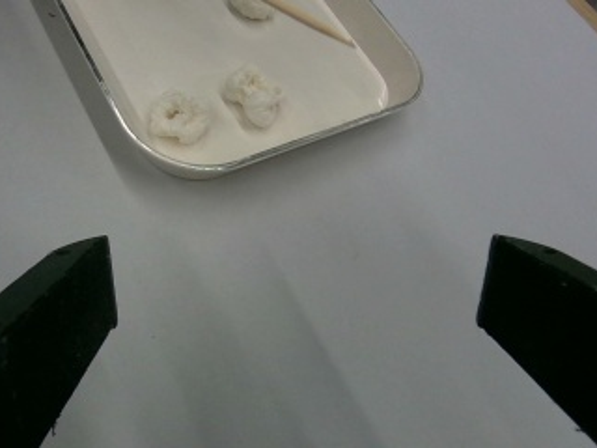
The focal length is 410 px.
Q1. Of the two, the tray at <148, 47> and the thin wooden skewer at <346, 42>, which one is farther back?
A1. The thin wooden skewer.

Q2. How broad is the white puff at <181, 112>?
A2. About 0.9 in.

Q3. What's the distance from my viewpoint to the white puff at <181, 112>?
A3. About 6.1 in.

